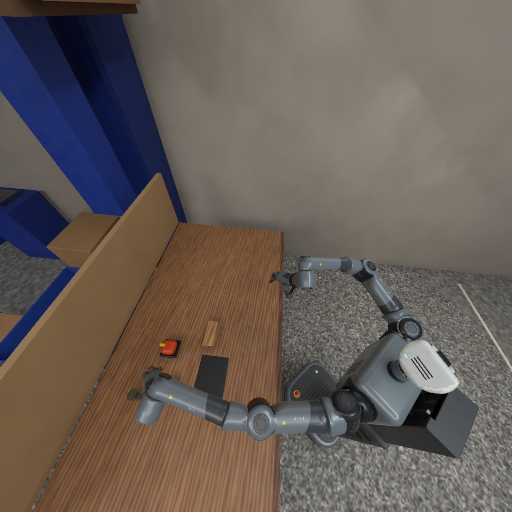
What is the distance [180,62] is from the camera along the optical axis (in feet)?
4.23

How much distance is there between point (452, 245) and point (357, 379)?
253.5cm

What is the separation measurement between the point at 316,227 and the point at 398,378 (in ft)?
5.84

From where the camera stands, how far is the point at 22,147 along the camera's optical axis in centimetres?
186.4

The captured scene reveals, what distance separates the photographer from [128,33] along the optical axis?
1.21m

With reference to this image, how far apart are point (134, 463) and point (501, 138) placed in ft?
9.57

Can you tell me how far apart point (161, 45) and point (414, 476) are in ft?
11.19

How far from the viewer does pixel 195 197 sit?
83.08 inches

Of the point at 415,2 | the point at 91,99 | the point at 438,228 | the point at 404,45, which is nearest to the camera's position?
the point at 415,2

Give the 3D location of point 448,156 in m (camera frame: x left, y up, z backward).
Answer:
(-1.520, 0.786, -1.559)

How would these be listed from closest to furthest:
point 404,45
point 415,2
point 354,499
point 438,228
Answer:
point 415,2 → point 404,45 → point 354,499 → point 438,228

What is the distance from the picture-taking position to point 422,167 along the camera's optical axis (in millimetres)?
1642

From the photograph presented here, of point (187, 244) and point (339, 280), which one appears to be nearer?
point (187, 244)

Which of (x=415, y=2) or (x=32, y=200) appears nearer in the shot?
(x=415, y=2)

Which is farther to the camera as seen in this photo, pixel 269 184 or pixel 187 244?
pixel 269 184

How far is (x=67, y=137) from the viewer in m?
1.04

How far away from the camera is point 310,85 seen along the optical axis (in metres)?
1.31

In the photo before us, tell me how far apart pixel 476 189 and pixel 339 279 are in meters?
1.46

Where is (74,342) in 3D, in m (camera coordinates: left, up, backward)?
(0.774, -0.369, -0.842)

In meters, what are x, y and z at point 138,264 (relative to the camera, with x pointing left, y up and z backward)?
(0.728, -0.053, -1.224)

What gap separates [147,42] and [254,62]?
676 millimetres

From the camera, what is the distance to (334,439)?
1362 mm

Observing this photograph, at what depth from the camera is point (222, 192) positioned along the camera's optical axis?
2.03 m
